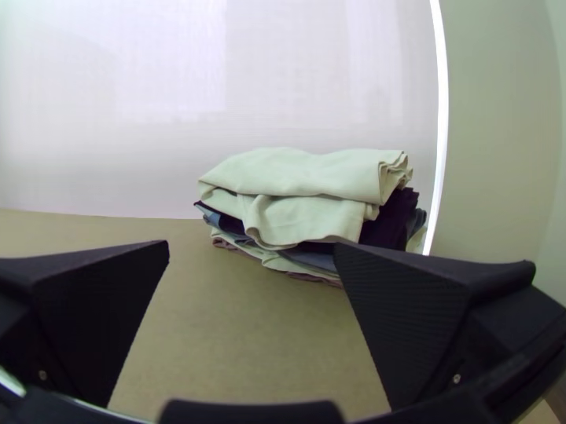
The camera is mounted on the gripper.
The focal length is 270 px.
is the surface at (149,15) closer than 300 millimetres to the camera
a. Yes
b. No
b
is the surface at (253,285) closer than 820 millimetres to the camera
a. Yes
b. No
a
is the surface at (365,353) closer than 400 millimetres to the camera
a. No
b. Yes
b
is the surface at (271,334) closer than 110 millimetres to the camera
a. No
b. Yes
a
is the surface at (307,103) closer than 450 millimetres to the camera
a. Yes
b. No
b
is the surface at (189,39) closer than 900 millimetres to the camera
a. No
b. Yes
b
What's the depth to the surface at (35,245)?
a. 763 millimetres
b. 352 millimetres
b
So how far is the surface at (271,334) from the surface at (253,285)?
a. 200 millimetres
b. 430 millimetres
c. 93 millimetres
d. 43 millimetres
c
